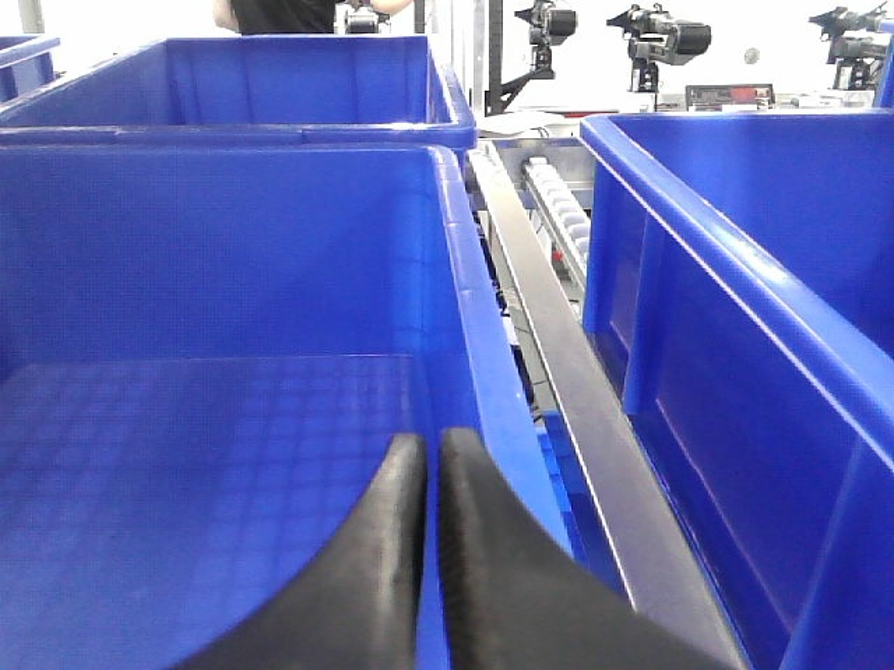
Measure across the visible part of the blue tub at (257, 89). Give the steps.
True span ≈ 33.3 cm
Opposite edges: (58, 84), (463, 95)
Span in the image = √((463 − 58)² + (95 − 84)²) = 405 px
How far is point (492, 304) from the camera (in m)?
0.259
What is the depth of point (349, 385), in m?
0.477
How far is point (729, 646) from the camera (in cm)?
28.7
